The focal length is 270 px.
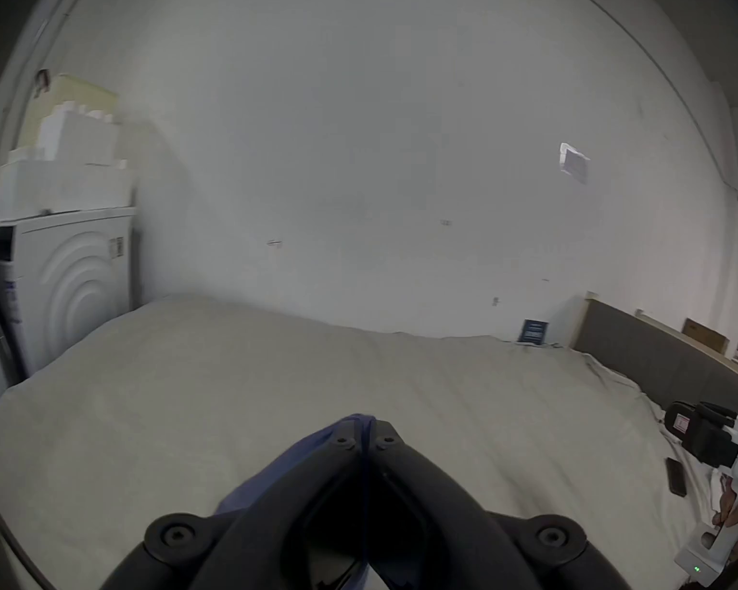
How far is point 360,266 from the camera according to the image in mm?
1025

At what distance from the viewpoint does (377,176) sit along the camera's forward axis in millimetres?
942

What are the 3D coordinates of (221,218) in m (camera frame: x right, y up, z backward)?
(-0.547, 0.290, -0.898)

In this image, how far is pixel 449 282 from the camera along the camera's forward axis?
1095mm

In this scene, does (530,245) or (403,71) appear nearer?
(403,71)

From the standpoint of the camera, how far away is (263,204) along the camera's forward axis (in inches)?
35.87

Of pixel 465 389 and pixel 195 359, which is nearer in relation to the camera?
pixel 195 359

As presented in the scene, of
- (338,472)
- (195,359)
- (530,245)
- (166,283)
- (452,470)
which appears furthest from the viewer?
(530,245)

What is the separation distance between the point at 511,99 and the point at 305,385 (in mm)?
1369

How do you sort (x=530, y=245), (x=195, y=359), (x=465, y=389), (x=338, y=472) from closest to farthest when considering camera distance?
(x=338, y=472) < (x=195, y=359) < (x=465, y=389) < (x=530, y=245)

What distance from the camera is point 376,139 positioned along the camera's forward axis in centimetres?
90.2

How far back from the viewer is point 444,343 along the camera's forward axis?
1020 mm

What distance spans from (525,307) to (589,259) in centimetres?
52.7

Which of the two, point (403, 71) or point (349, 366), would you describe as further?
point (403, 71)

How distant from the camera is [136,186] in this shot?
2.612 ft

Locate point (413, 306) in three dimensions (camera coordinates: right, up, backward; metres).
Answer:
(0.181, -0.044, -1.098)

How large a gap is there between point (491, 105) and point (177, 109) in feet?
4.238

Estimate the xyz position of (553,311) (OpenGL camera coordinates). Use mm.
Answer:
(974, -79, -1228)

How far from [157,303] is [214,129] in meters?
0.678

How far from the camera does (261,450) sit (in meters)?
0.376

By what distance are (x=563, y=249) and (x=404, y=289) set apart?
86.6cm

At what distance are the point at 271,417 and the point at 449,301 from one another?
86.3 centimetres

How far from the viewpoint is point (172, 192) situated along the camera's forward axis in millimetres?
837
